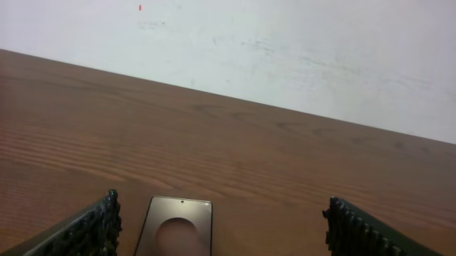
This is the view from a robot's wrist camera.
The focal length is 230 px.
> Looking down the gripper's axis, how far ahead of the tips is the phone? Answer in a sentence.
Measured along the approach axis, the fingertips are short of the phone by 4.4 inches.
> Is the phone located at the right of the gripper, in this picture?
no
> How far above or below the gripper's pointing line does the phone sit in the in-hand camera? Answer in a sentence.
The up/down move of the end effector in its own frame that lines it up with the phone is 5.9 inches down.
